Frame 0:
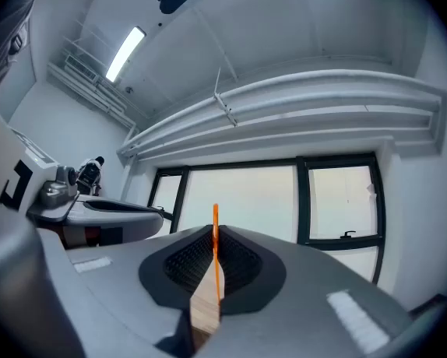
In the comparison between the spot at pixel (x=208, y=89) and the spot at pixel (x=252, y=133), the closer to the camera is the spot at pixel (x=252, y=133).
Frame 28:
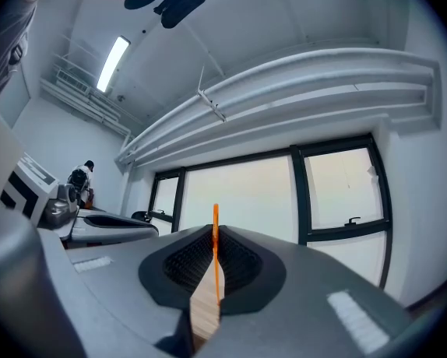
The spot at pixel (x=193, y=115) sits 1.14 m from the camera.
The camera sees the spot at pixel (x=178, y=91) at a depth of 1.78 m.
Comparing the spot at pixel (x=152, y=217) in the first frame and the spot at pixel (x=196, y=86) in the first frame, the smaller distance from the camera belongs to the spot at pixel (x=152, y=217) in the first frame.
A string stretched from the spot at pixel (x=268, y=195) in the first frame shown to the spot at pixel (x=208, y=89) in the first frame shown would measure 1.96 m.
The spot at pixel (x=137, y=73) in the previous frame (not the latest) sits 1.41 m from the camera.
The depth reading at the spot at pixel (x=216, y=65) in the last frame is 1.23 m.
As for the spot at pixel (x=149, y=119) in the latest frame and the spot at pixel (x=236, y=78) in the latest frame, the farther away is the spot at pixel (x=149, y=119) in the latest frame.
